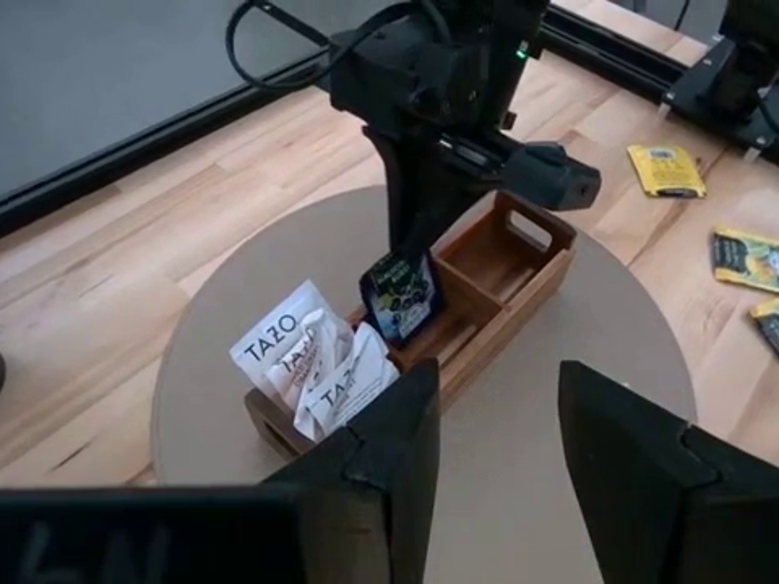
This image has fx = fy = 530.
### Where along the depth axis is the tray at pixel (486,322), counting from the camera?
It's 37.8 cm away.

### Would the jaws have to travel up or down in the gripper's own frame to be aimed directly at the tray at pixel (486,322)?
It's down.

